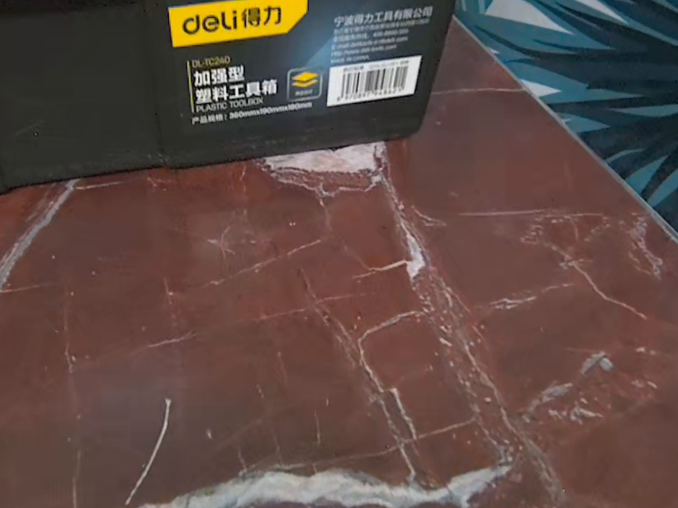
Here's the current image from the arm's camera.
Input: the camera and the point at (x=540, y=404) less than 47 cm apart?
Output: yep
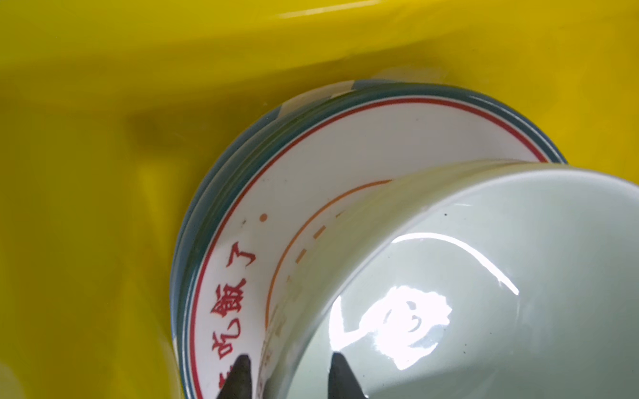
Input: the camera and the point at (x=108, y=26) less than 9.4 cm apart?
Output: yep
